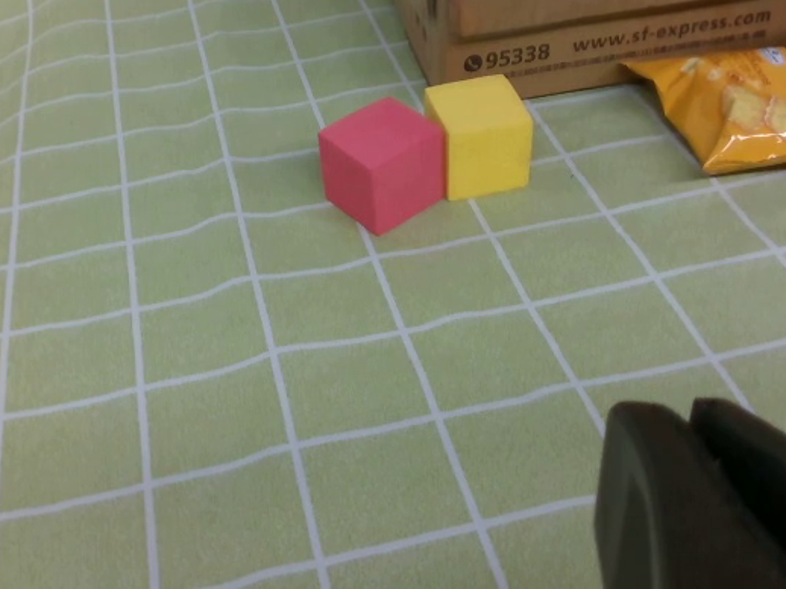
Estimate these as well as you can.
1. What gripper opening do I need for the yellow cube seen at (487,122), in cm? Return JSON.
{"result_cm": 3.5}
